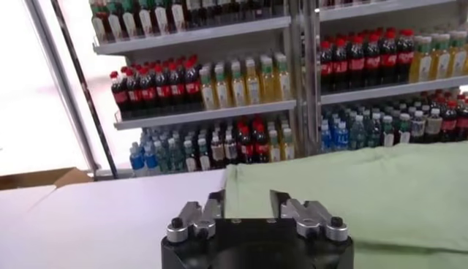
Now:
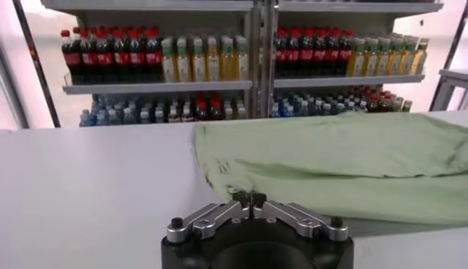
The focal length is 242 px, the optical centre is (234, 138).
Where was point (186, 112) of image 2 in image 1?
[228, 138]
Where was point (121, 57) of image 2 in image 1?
[162, 90]
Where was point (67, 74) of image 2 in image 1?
[117, 112]
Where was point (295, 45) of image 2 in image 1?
[343, 55]
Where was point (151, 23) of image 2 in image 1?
[190, 53]
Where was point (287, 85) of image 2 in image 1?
[336, 100]
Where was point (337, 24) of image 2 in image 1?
[392, 24]
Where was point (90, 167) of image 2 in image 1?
[112, 236]
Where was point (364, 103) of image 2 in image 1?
[436, 111]
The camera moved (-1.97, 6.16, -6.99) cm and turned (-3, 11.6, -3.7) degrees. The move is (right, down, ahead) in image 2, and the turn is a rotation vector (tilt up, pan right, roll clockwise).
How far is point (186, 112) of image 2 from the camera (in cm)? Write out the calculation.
Match in image 1: (228, 138)
Lens distortion: small
With the camera's turn undone = (228, 138) rotated by (3, -11.6, 3.7) degrees = (178, 123)
Disparity in y = 123 - 112 = 11 px
Pixels from centre = 123 - 138 = -15 px
Depth = (focal length * move down - pixels from centre * move ahead) / disparity = (242 * 6.16 - (-15) * (-6.99)) / 11 = (1490.72 - 104.85) / 11 = 1385.87 / 11 = 126.0 cm
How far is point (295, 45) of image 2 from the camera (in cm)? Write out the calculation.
Match in image 1: (343, 55)
Lens distortion: small
With the camera's turn undone = (343, 55) rotated by (3, -11.6, 3.7) degrees = (295, 52)
Disparity in y = 52 - 45 = 7 px, too small to triangulate
Estimated depth: about 119.1 cm
